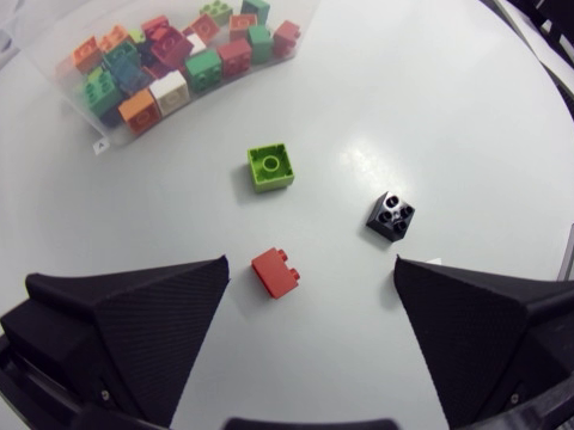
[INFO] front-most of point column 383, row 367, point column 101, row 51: Point column 101, row 51.
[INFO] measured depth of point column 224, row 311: 200 mm.
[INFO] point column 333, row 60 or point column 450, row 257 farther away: Point column 333, row 60.
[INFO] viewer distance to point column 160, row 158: 225 mm.
